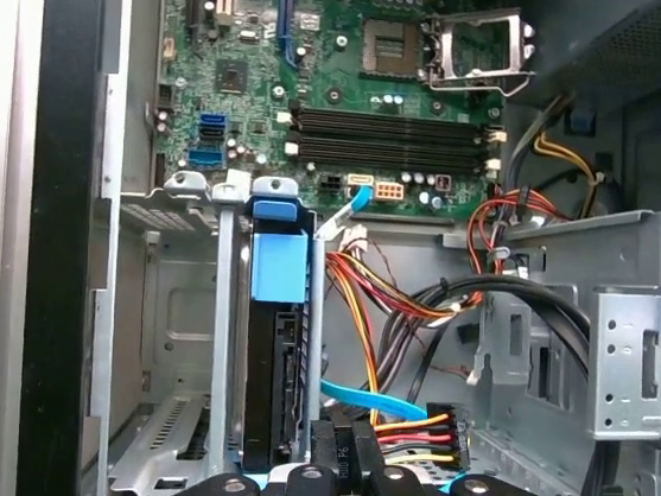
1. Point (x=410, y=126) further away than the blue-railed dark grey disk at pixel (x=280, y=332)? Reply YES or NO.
YES
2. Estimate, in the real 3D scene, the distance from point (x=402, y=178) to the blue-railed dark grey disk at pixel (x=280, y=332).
Close to 7.1 inches.
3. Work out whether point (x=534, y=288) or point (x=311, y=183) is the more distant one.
My answer is point (x=311, y=183).
